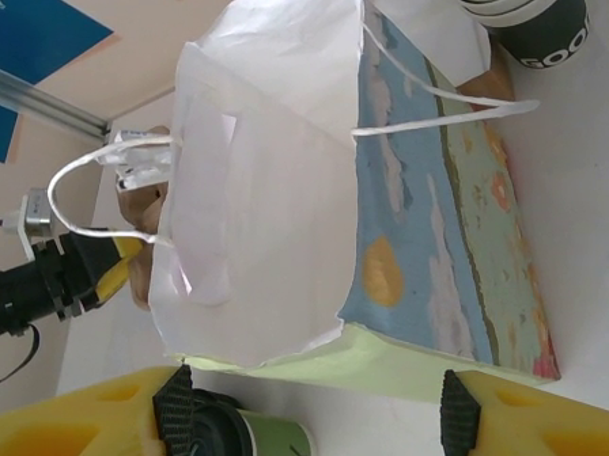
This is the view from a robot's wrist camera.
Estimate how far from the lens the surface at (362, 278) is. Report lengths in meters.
0.216 meters.

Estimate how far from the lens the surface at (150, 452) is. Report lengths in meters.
0.075 meters.

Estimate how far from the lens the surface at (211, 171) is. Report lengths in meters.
0.339 meters.

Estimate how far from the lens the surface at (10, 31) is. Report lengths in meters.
0.777 meters.

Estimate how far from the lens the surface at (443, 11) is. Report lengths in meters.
0.494 meters.

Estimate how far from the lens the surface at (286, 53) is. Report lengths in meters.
0.360 meters.

